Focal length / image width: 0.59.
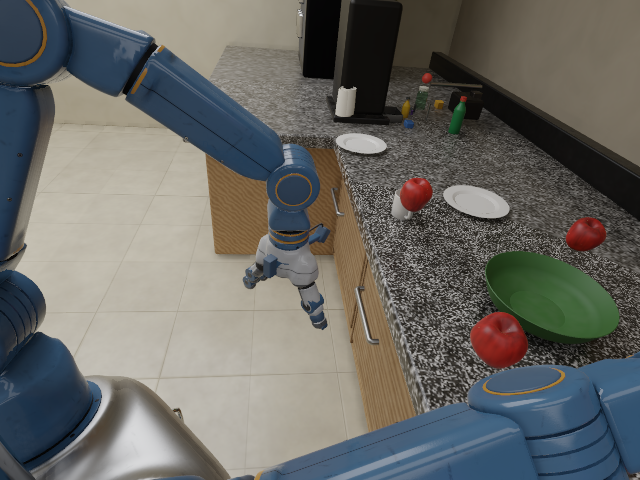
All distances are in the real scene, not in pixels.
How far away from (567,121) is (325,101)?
1.635m

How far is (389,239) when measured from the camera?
4.623 ft

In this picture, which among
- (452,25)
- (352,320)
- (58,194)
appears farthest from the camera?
(452,25)

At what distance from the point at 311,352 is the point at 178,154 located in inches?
109.57

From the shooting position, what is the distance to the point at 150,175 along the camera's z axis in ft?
11.688

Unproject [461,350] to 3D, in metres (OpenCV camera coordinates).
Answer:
(0.377, 0.295, 1.021)

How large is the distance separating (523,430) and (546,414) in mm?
20

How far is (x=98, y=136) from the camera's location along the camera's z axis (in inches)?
163.79

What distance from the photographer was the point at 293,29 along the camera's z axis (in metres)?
4.014

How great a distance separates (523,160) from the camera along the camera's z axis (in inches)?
84.49

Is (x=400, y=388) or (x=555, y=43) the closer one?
(x=400, y=388)

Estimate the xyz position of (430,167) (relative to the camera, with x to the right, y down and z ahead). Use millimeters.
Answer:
(566, -371, 1960)

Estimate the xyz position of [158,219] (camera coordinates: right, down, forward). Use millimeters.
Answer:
(-1268, -161, 3006)

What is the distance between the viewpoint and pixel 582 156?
1996 mm

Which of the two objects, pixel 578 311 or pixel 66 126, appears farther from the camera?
pixel 66 126

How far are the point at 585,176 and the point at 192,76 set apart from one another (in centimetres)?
217.6

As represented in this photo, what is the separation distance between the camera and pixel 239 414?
5.887 feet

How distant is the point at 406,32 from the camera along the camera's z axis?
4.134 m

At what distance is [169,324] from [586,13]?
10.448 ft

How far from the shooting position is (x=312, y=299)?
580 millimetres

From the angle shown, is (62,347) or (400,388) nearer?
(62,347)

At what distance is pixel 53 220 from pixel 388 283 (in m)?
2.791

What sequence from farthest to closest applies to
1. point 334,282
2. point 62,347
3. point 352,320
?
point 334,282, point 352,320, point 62,347
